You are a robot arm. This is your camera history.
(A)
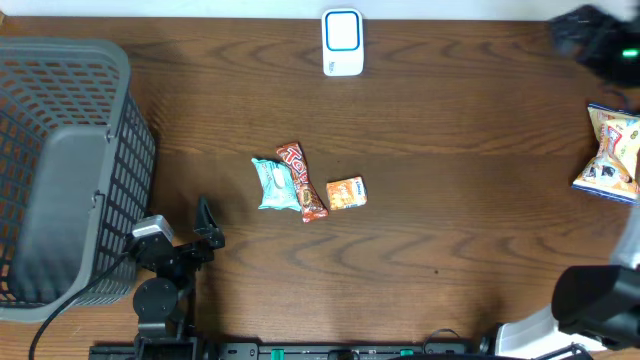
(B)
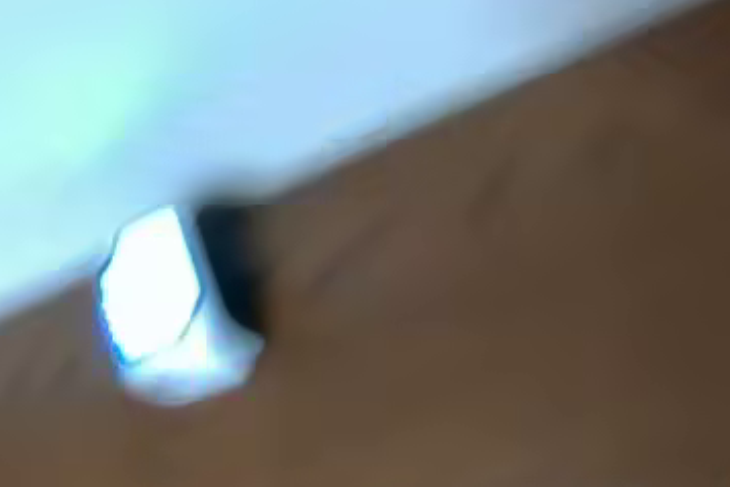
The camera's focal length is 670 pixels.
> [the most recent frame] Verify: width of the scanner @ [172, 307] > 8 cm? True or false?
true
